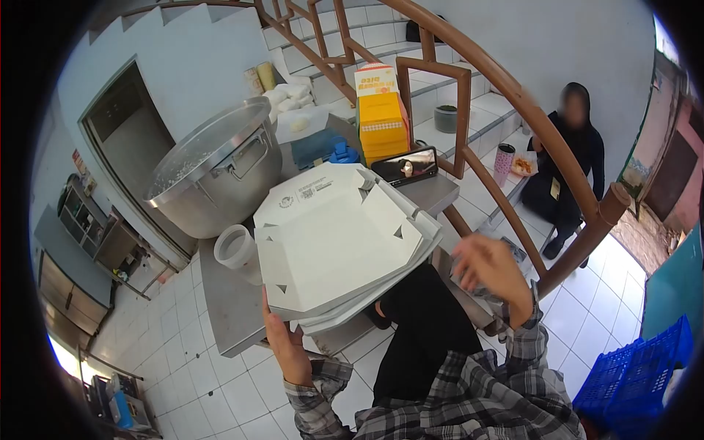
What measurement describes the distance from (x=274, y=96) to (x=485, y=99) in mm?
1333

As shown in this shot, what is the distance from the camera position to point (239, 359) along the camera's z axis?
1014mm

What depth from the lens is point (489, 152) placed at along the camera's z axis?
1.088 meters

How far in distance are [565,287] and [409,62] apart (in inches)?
56.96

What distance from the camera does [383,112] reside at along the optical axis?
0.453 m

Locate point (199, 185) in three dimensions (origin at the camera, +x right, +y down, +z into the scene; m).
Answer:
(-0.362, -0.069, 0.359)

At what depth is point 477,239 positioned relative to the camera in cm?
31.0

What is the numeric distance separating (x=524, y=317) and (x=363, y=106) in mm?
507

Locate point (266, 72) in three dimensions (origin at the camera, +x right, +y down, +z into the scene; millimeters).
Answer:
(-711, -963, 1123)

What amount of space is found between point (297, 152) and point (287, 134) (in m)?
0.233

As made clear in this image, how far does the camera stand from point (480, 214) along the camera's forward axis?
900mm

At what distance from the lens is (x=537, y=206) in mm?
1042

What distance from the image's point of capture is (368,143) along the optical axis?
0.513m

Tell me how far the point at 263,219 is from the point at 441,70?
1.747 feet

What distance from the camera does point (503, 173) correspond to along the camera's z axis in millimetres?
934

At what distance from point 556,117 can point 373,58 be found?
38.67 inches

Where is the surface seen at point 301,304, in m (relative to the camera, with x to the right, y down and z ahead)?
(-0.106, 0.126, 0.301)

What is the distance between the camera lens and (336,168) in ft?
1.739
